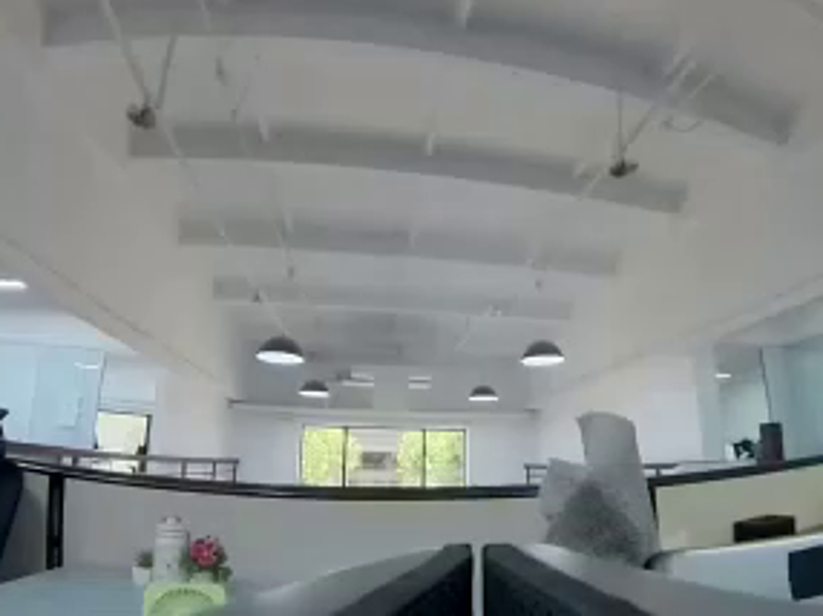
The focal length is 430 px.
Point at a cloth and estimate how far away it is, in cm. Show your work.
Pixel: (602, 499)
Edge pixels: (539, 499), (645, 485)
Size in the image = √((645 − 539)² + (499 − 485)²) = 107 px
True size ≈ 5.0 cm
Depth = focal length × true size ÷ size in the image = 430 × 5.0 ÷ 107 = 20.1 cm
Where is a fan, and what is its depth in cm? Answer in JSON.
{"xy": [182, 600], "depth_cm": 55.9}
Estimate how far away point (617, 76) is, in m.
2.660
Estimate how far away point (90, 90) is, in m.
2.377
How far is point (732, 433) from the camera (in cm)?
472.4
